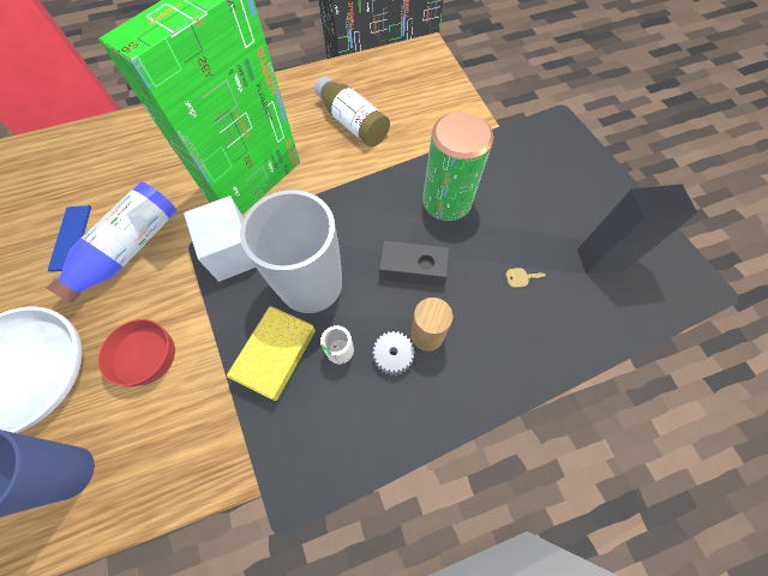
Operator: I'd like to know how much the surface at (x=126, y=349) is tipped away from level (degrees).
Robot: 0
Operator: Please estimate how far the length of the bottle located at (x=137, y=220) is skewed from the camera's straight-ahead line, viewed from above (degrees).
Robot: 31
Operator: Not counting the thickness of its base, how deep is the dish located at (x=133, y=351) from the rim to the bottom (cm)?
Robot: 1.7
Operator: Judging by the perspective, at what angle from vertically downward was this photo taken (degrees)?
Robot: 24
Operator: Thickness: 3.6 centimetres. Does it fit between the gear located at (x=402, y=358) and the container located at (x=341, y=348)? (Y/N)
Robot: N
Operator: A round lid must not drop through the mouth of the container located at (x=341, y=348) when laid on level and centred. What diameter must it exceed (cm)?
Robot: 2.5
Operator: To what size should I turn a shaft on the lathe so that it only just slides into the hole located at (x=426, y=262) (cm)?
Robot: 2.0
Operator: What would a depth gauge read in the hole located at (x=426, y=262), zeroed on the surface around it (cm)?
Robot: 1.1
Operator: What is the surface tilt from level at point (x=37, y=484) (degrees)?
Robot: 84
